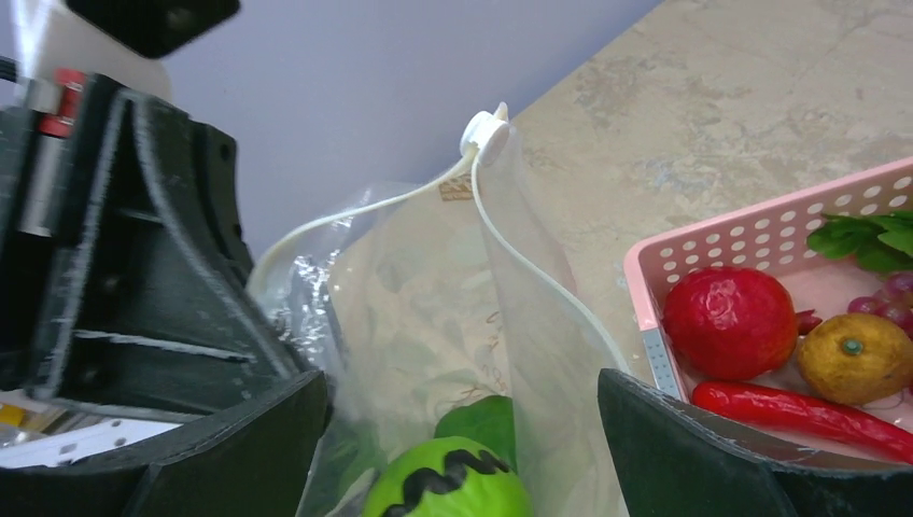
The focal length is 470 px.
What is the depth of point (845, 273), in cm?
32.1
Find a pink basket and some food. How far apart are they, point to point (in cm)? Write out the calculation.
Pink basket: pixel (753, 237), depth ≈ 30.4 cm
Food: pixel (730, 325), depth ≈ 27.4 cm
Offset in the image plane ≈ 6.3 cm
Depth offset = 30.4 - 27.4 = 3.0 cm
Distance = √(offset in the image plane² + depth offset²) = √(6.3² + 3.0²) = 7.0 cm
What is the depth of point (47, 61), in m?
0.135
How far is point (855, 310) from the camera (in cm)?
29.0
